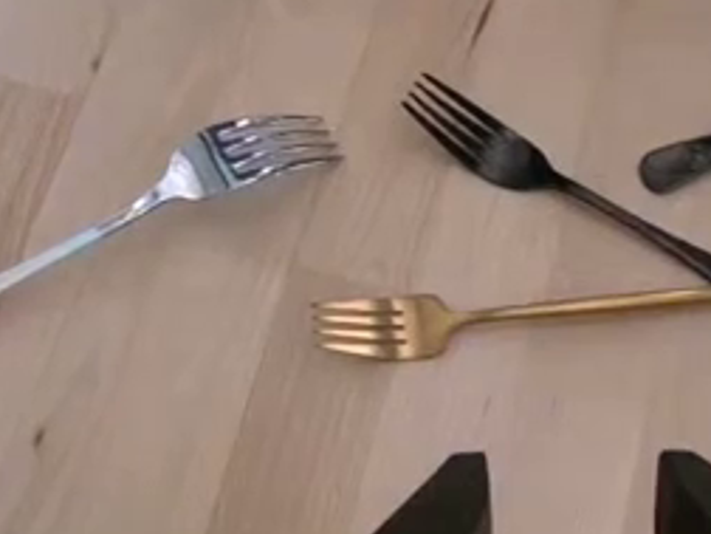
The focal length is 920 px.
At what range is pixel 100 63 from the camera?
381 millimetres

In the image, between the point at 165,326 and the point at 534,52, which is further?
the point at 534,52

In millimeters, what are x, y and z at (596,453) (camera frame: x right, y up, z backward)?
(88, -68, -321)

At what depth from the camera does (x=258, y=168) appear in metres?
0.339

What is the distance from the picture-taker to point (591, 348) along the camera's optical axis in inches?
13.20

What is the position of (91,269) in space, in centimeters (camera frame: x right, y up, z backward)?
(-9.5, -0.2, -35.1)

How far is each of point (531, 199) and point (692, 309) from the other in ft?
0.249

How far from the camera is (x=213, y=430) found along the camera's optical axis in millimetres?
328

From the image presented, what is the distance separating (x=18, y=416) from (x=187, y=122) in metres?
0.126

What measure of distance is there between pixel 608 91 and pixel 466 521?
0.320m

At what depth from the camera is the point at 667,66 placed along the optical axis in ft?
1.238

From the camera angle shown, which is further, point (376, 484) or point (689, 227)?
point (689, 227)

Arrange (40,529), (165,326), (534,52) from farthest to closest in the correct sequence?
(534,52) > (165,326) > (40,529)

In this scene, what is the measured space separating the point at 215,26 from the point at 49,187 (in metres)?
0.091

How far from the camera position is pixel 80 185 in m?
0.362

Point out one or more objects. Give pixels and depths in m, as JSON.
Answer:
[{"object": "black fork", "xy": [602, 204], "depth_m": 0.353}, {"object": "gold fork", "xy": [551, 309], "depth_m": 0.337}, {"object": "orange-handled fork", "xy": [43, 258], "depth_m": 0.339}]

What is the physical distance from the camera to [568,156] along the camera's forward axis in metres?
0.363

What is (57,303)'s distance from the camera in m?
0.346
